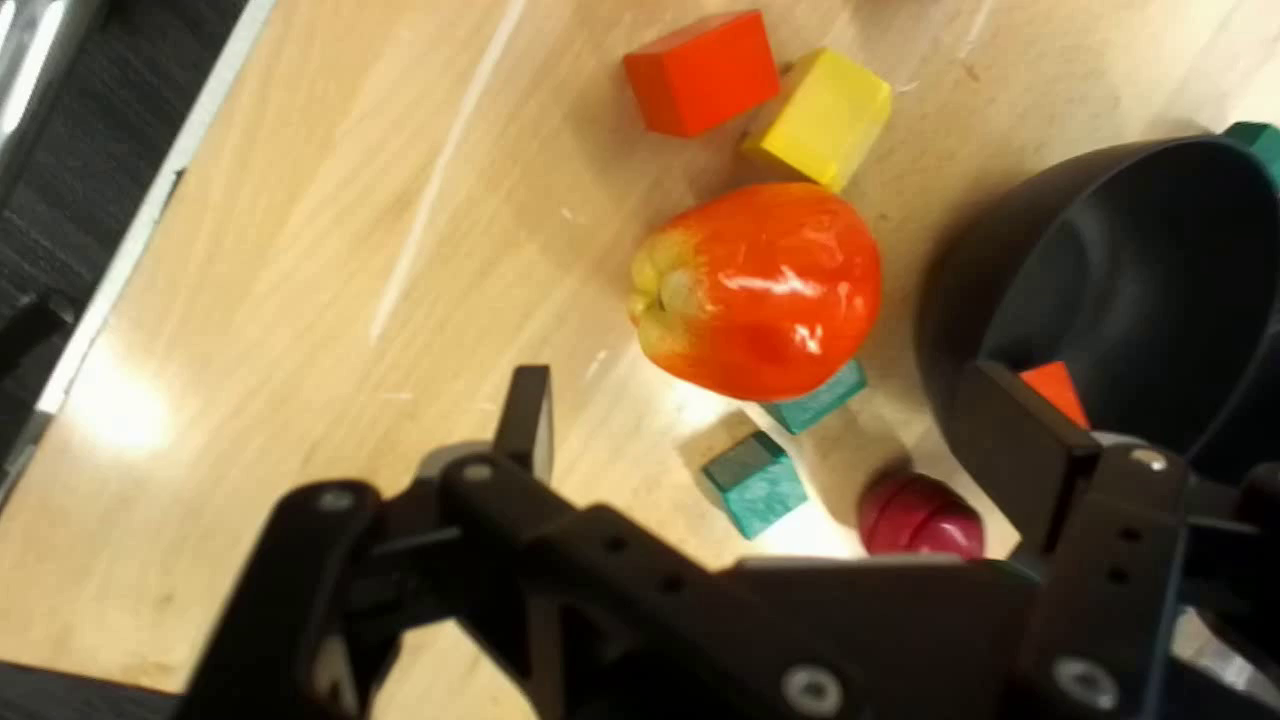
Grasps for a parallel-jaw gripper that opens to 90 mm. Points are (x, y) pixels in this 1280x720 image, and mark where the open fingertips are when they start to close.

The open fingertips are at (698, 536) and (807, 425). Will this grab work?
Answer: Yes

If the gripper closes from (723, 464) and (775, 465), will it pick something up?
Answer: No

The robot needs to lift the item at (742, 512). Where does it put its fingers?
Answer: [[695, 511], [797, 444]]

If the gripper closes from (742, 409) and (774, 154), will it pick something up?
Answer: Yes

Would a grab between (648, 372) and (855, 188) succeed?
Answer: Yes

